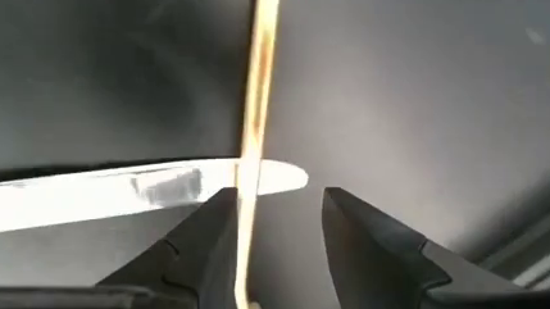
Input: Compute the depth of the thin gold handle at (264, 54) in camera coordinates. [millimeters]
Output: 123 mm
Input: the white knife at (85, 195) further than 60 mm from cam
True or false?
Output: true
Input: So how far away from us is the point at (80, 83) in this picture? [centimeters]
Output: 11.3 cm
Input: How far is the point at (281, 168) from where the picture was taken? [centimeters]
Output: 14.5 cm
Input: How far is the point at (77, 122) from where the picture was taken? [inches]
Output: 4.6 in
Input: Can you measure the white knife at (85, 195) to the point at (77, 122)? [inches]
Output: 1.0 in
